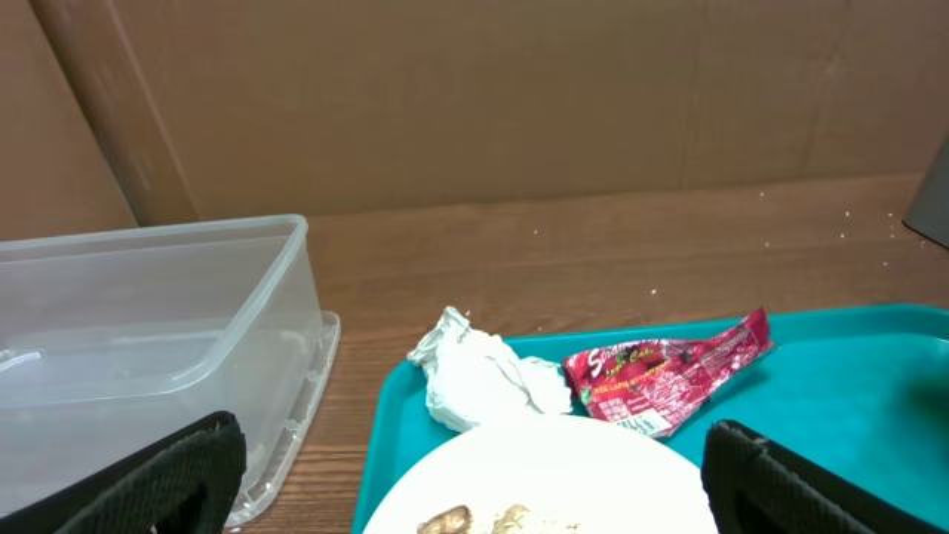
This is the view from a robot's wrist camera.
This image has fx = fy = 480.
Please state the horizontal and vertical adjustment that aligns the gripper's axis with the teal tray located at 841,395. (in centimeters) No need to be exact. Shift 23cm right and 13cm down.
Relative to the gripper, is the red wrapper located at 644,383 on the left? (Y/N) N
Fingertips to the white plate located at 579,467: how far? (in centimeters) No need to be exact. About 18cm straight-line.
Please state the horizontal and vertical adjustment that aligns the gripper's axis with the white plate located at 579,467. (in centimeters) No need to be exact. You'd move 6cm right and 13cm down.
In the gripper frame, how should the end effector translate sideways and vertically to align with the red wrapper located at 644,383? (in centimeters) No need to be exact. You'd move 11cm right and 13cm down.
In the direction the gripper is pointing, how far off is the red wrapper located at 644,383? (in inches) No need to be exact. The red wrapper located at 644,383 is 7in ahead.
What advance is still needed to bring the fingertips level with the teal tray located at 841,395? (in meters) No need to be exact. 0.16m.
